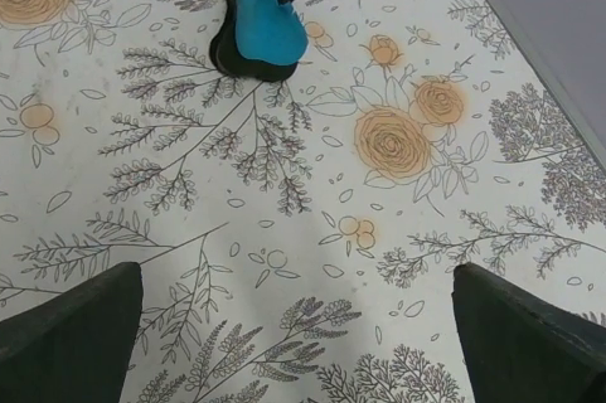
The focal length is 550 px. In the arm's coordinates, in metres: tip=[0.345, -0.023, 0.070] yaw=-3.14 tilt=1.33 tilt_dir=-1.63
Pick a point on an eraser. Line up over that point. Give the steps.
Eraser: pixel (261, 15)
Spot straight below the gripper: (251, 329)
Error right in the picture ≈ -0.006 m
Error up in the picture ≈ 0.131 m
Picture right, in the arm's axes = (cos(yaw), sin(yaw)) = (cos(-3.14), sin(-3.14)) = (-1.000, -0.002)
Picture up, in the arm's axes = (-sin(yaw), cos(yaw)) = (0.002, -1.000)
Move = error right × picture right + error up × picture up = -0.006 × (-1.000, -0.002) + 0.131 × (0.002, -1.000) = (0.006, -0.131) m
Target = tip + move = (0.345, -0.023) + (0.006, -0.131) = (0.351, -0.154) m
Length of the move = √(0.006² + (-0.131)²) = 0.131 m
Lined up to begin with (within 0.02 m)? 0.131 ≥ 0.02, so no
